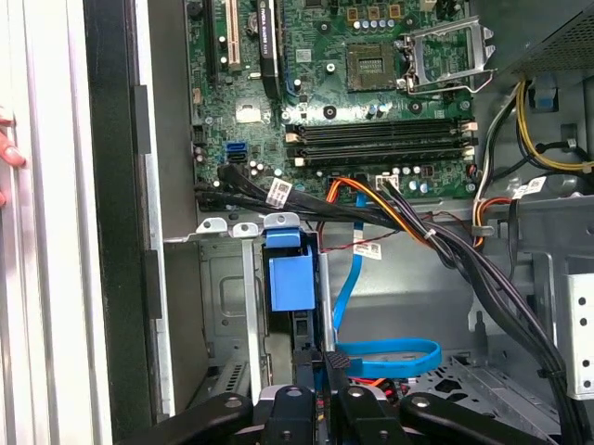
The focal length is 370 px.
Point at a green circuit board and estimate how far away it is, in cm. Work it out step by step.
Pixel: (322, 45)
Edges: (193, 99), (471, 99)
Size in pixels = 471 - 193 = 278 px
Real size ≈ 24.2 cm
Distance from the camera = focal length · real size / size in pixels = 370 · 24.2 / 278 = 32.2 cm
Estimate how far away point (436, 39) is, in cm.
31.9
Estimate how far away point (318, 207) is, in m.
0.254
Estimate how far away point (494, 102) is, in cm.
32.9
